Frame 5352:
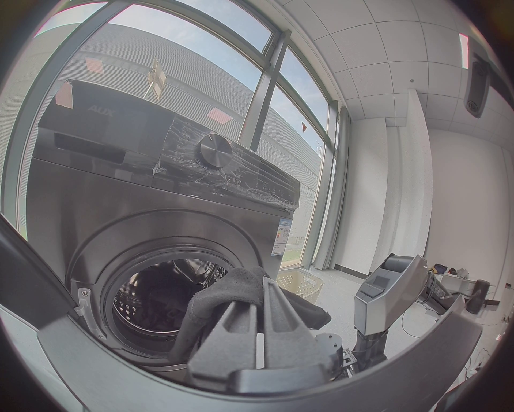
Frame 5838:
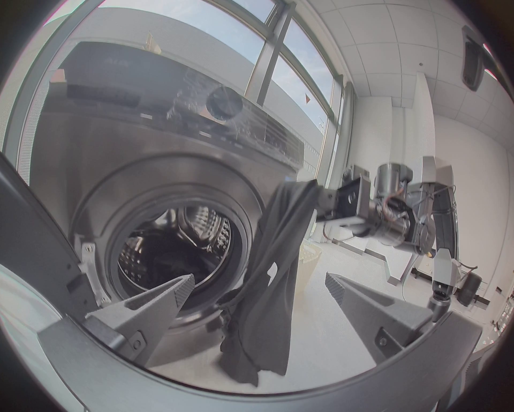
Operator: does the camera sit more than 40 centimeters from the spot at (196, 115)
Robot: No
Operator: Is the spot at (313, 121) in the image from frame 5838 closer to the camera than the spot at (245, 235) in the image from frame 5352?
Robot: No
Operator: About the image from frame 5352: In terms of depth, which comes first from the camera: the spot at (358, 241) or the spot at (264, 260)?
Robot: The spot at (264, 260)
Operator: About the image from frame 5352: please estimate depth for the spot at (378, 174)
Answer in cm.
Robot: 186.4 centimeters
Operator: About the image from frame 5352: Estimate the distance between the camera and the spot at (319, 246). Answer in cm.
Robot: 204.3 centimeters
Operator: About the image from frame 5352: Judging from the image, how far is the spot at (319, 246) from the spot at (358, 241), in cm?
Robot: 69.6 centimeters
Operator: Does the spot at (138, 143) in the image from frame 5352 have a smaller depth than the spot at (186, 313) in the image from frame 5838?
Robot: Yes
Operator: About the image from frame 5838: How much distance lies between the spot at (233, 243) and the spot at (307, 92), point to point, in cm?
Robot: 186.4 centimeters
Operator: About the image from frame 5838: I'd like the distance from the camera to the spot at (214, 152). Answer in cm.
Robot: 23.0 centimeters
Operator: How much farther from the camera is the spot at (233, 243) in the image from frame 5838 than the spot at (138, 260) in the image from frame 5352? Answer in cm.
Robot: 20.7 centimeters
